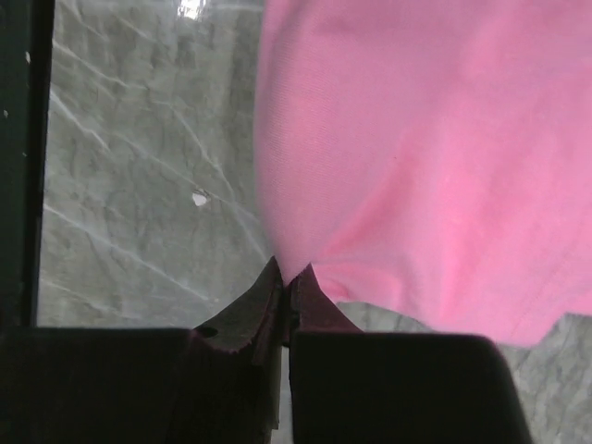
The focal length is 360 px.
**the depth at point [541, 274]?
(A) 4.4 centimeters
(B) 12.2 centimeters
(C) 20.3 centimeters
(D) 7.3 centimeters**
C

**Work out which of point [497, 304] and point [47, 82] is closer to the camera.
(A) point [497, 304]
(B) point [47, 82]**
B

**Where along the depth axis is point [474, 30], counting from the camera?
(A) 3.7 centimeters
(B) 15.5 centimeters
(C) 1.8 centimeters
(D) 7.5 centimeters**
B

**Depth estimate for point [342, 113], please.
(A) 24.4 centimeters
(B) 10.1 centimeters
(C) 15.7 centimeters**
C

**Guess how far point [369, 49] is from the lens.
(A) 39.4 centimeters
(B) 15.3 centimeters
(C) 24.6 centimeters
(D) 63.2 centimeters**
B

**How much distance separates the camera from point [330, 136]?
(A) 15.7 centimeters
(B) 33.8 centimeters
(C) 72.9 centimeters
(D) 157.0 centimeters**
A

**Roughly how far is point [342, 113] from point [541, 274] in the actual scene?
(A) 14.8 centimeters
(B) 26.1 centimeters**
A

